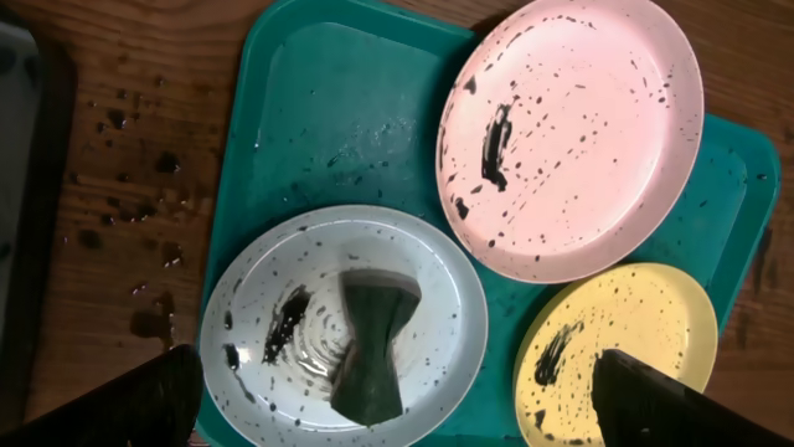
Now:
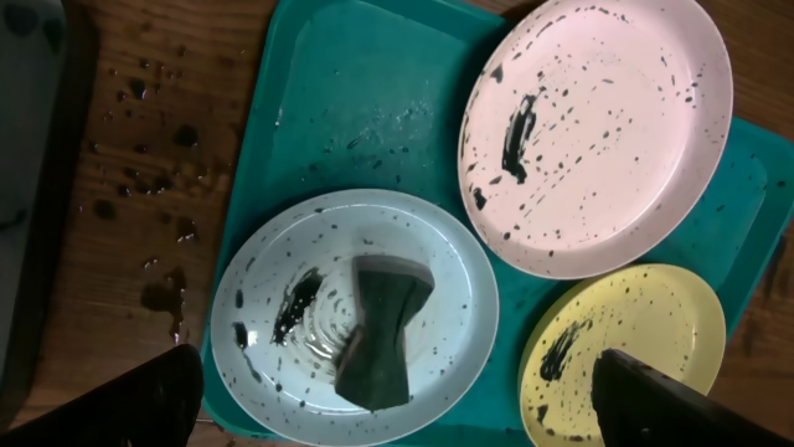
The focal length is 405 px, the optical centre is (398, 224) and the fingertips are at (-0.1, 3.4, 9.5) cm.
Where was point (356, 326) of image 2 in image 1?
[350, 341]
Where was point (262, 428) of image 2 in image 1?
out of view
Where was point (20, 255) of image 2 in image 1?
[5, 289]
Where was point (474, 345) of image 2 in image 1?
[466, 354]
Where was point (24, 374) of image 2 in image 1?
[15, 407]
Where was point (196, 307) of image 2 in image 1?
[186, 331]
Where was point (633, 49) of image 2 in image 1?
[602, 54]
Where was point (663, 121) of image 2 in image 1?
[638, 122]
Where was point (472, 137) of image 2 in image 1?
[449, 148]
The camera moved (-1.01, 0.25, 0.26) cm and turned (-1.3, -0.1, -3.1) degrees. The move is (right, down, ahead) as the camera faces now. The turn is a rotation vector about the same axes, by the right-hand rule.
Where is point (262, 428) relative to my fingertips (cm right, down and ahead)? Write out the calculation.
Same point in image 1: out of view, so can't triangulate
Estimated depth ≈ 27.8 cm
Right of the camera ≈ -9.4 cm
Down from the camera ≈ 14.2 cm
From the fingertips = (right, down, depth) - fingertips = (-9.4, 14.2, 27.8) - (-0.1, 3.4, 9.5) = (-9.3, 10.8, 18.3) cm
Between the fingers? no
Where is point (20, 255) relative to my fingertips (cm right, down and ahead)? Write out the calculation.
Same point in image 1: (5, 289)
Lens distortion: small
With the camera's turn undone = (5, 289) rotated by (1.3, 0.1, 3.1) degrees = (5, 258)
Shift in x = 5 - 20 = -15 px
Pixels from centre = 5 - 398 = -393 px
Depth = (focal length * move right - pixels from centre * move ahead) / shift = (405 * (-1.01) - (-393) * 0.26) / (-15) = (-409.05 - (-102.18)) / (-15) = -306.87 / (-15) = 20.5 cm
Right of the camera ≈ -19.4 cm
Down from the camera ≈ 1.6 cm
From the fingertips = (right, down, depth) - fingertips = (-19.4, 1.6, 20.5) - (-0.1, 3.4, 9.5) = (-19.3, -1.8, 11.0) cm
Between the fingers? no
